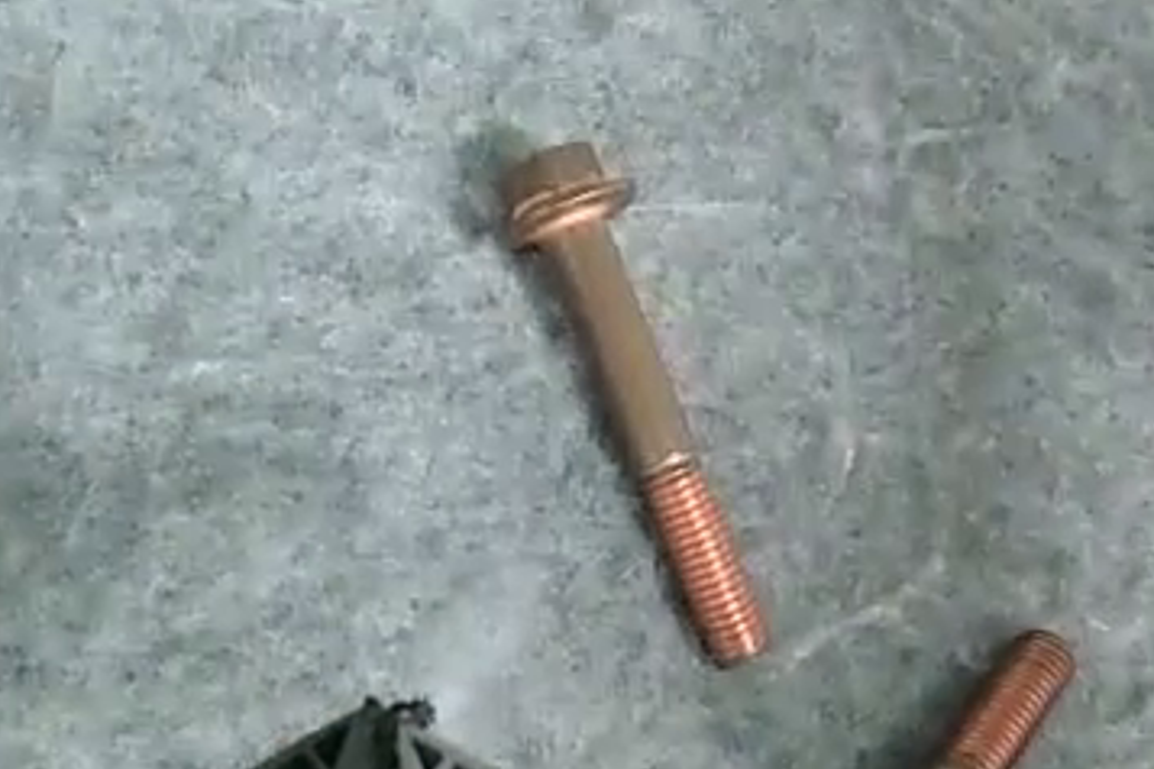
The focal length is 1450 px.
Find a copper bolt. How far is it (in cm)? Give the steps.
Position in the image: (564, 198)
Endpoints: (551, 151), (701, 642)
Size in pixels = sqrt((701 - 551)**2 + (642 - 151)**2) = 513 px
Physical size ~ 7.0 cm
Distance = focal length * physical size / size in pixels = 1450 * 7.0 / 513 = 19.8 cm
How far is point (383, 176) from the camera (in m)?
0.206
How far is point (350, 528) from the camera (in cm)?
19.1
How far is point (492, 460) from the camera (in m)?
0.200
